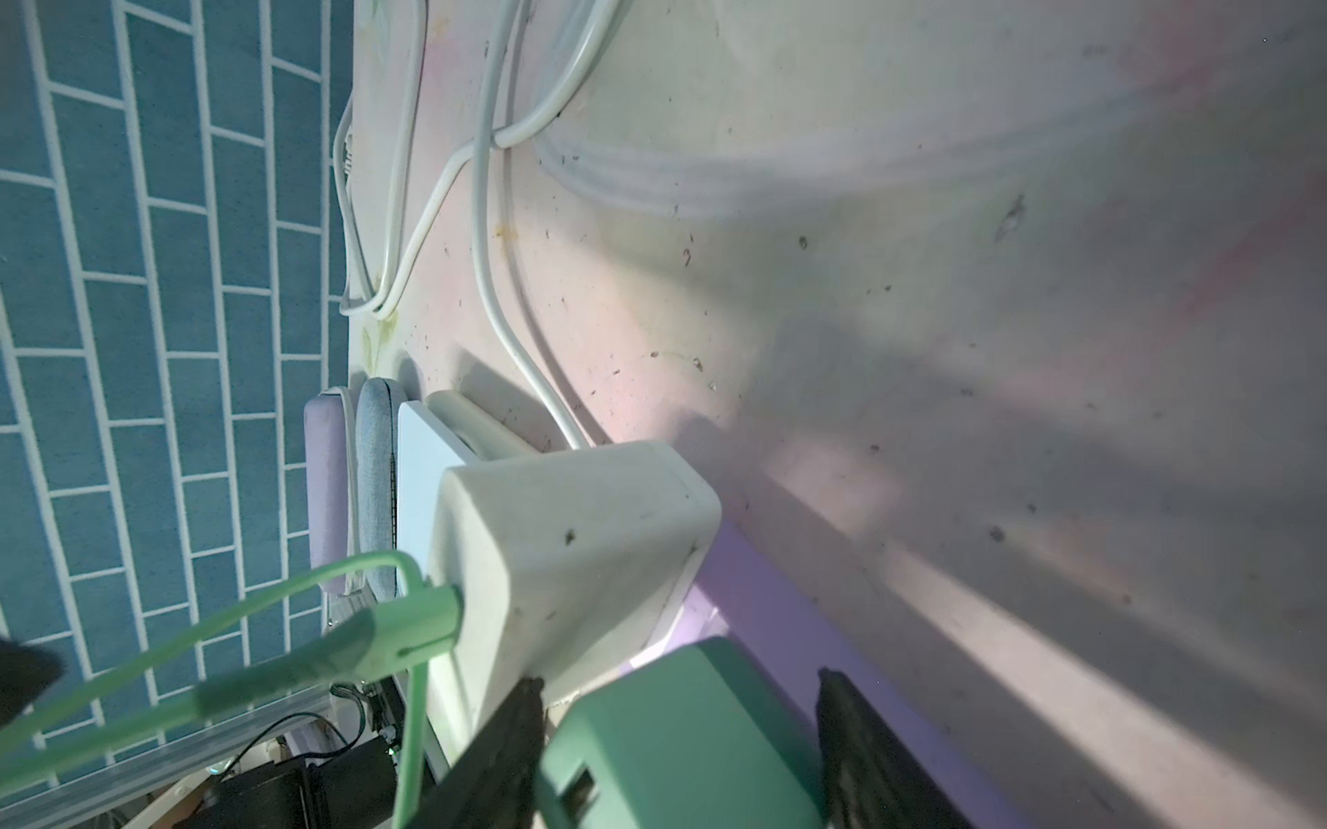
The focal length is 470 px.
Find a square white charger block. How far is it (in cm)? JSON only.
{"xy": [569, 539], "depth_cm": 8.8}
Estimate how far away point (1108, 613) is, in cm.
9.1
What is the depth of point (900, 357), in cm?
11.3
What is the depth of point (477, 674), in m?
0.091
